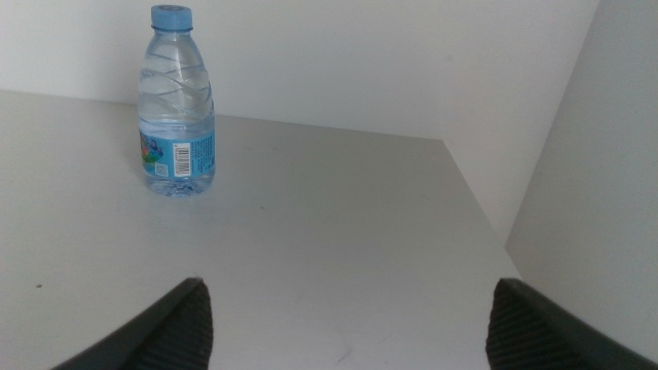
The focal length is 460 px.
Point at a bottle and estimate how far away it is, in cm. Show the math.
Position in the image: (175, 106)
Edges: (138, 103), (211, 98)
Size in the image = √((211 - 138)² + (103 - 98)²) = 73 px
Real size ≈ 6.3 cm
Depth = focal length × real size / size in the image = 460 × 6.3 / 73 = 39.7 cm
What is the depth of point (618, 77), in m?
0.53
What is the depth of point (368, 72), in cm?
62.0
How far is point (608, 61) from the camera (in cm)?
55.4
